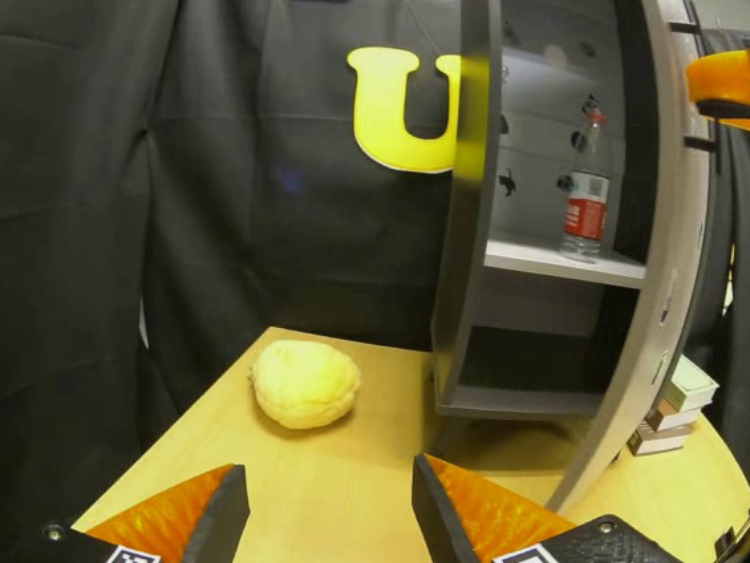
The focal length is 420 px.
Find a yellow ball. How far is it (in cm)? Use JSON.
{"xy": [305, 375], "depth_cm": 61.1}
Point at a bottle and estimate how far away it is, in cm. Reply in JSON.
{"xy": [588, 182], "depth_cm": 45.1}
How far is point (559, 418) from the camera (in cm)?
46.0
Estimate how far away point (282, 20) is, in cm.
89.4
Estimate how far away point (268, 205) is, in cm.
100.2
